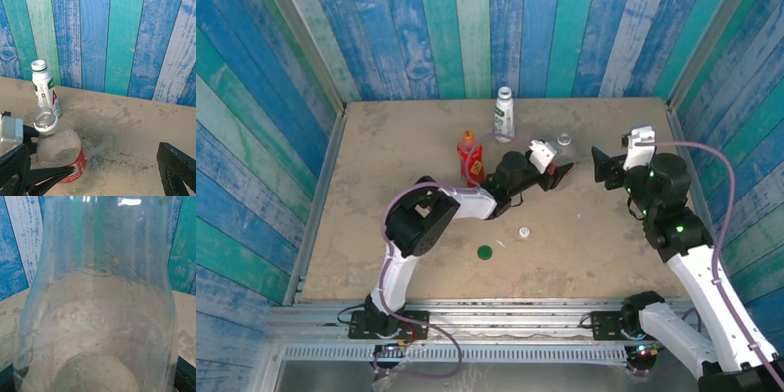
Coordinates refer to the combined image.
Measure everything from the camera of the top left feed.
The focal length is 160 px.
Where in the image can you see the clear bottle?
(59, 152)

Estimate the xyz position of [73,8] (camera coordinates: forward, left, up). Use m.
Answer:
(0.501, 0.077, 0.284)

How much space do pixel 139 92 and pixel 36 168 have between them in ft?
1.45

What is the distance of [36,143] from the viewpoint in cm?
27.4

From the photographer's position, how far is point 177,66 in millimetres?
535

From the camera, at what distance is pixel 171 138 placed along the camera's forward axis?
0.49m

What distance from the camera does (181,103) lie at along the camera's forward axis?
24.20 inches

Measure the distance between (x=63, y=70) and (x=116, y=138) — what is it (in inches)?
13.69

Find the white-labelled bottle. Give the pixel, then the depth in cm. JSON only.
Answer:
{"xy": [46, 90], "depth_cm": 44.3}

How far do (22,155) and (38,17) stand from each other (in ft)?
1.90

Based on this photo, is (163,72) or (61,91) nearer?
(163,72)

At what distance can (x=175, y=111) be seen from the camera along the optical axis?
57.3cm

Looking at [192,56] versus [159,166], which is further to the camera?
[192,56]

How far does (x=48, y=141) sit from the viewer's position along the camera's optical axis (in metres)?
0.23

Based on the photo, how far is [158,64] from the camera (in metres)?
0.55

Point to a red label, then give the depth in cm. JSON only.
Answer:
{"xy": [77, 167], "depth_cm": 26.1}

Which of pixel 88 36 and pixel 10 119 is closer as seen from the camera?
pixel 10 119

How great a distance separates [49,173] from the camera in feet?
0.73

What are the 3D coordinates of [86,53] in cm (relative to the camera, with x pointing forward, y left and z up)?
(58.5, 4.3, 16.2)

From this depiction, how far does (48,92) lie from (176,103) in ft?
1.55
